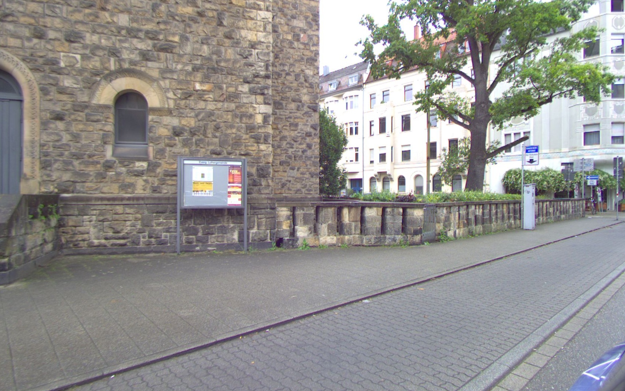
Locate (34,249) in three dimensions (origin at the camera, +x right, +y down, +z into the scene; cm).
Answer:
(-459, 86, 593)

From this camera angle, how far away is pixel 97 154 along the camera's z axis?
7430 mm

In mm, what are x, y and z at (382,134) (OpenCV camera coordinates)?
(8862, -7547, 47584)

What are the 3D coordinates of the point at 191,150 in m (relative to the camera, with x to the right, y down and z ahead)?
(-2.66, -0.95, 8.02)

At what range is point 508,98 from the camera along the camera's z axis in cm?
2139

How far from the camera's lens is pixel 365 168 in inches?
1991

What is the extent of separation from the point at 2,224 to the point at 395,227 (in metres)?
7.94

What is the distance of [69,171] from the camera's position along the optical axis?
286 inches

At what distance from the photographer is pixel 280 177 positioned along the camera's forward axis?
12.0 m

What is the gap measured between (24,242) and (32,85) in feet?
11.0

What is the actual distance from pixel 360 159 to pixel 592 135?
83.2 ft

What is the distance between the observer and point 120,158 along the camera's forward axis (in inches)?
299

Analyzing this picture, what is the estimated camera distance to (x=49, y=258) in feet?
21.7

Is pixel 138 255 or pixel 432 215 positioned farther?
pixel 432 215

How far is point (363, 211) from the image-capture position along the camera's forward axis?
9.49 metres

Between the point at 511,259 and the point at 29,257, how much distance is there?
9395 mm

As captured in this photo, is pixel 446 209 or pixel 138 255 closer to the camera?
pixel 138 255

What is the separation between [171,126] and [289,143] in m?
4.72

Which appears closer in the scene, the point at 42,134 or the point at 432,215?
the point at 42,134

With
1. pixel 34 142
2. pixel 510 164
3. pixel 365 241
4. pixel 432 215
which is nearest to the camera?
pixel 34 142

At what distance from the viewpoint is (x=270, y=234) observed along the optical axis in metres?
8.55

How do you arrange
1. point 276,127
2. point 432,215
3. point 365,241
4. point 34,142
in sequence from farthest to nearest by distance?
point 276,127 → point 432,215 → point 365,241 → point 34,142

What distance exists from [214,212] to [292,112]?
204 inches
